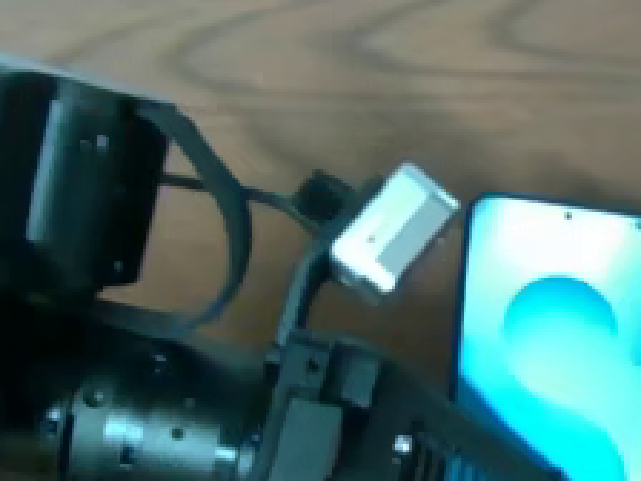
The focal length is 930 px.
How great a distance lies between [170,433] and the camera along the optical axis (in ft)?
0.927

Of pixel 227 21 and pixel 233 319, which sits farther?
pixel 227 21

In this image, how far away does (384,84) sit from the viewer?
525 mm

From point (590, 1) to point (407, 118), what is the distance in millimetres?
120

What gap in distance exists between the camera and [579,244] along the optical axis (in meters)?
0.340

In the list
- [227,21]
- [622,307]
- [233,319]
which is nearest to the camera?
[622,307]

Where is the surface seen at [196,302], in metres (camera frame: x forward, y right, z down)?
(0.496, -0.060, 0.032)

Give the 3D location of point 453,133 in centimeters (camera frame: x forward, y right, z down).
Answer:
(48.7, 7.0, -5.6)

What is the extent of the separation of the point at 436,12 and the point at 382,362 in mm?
309

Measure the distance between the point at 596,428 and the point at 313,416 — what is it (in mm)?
109

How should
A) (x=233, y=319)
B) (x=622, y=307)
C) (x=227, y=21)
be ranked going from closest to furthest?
(x=622, y=307), (x=233, y=319), (x=227, y=21)

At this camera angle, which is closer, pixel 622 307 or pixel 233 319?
pixel 622 307

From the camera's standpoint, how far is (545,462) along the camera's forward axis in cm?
30.3

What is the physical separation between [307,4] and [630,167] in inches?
9.46

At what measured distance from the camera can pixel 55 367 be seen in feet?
0.953

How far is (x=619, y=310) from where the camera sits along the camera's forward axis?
1.084 feet

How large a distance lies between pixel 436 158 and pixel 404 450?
23.0 centimetres

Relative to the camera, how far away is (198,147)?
30.0cm

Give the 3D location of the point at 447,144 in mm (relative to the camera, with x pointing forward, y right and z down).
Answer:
(484, 67, -50)

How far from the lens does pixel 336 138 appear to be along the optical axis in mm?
517

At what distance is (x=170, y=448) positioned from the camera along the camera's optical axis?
28.2cm

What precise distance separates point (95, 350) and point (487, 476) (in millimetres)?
124
